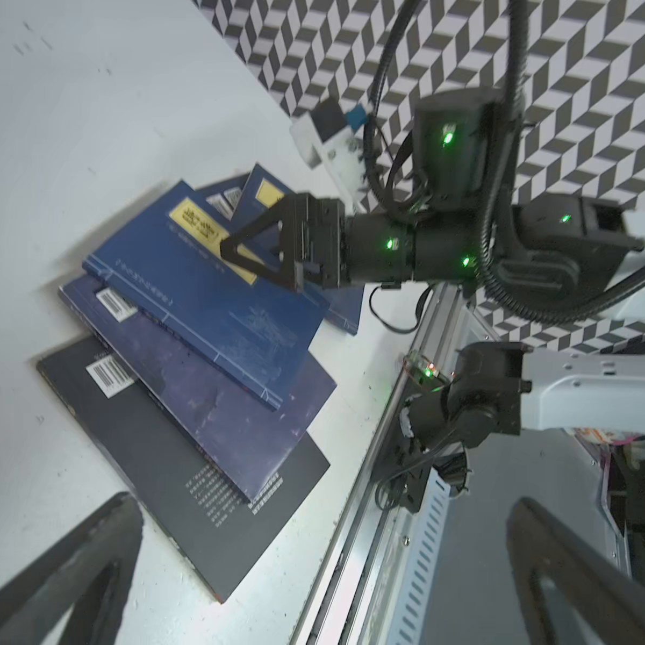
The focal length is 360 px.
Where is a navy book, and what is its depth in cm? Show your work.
Position in the image: (245, 323)
Edges: (129, 221), (307, 354)
Size in pixels = sqrt((307 - 129)^2 + (354 - 221)^2) = 222 px
Actual size ≈ 19.9 cm
Depth = focal length * actual size / size in pixels = 360 * 19.9 / 222 = 32.3 cm
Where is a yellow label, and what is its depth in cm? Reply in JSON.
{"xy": [187, 216], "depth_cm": 34.8}
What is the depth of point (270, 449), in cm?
31.6
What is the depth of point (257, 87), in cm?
59.9
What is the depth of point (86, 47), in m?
0.414
